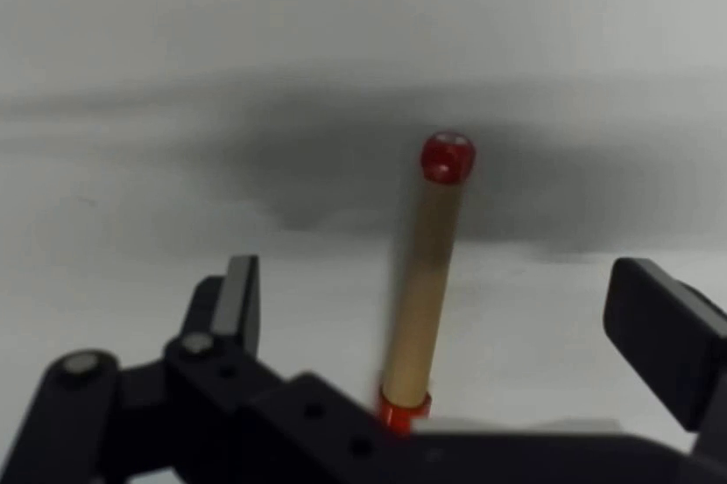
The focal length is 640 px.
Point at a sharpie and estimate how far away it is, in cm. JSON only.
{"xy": [425, 291], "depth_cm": 19.5}
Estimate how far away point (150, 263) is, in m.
0.212
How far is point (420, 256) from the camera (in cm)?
19.2
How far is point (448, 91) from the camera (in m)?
0.174
